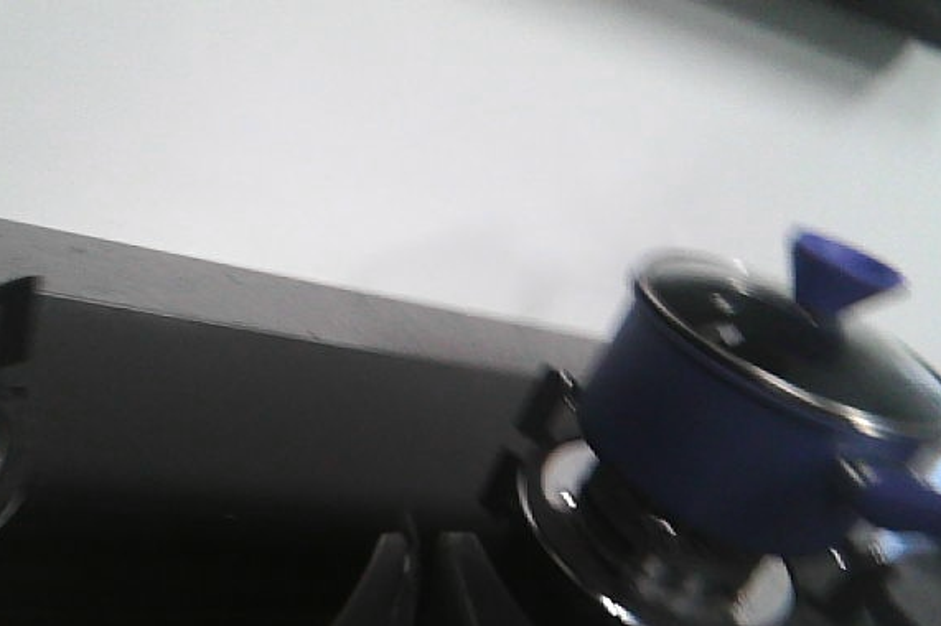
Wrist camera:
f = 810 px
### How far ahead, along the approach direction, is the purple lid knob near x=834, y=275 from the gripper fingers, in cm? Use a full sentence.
Counting only the direction the gripper points, the purple lid knob near x=834, y=275 is ahead of the jaw tips by 26 cm.

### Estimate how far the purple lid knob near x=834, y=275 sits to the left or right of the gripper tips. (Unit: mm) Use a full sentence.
I need to move sideways to line up with the purple lid knob near x=834, y=275, and the move is 184 mm right.

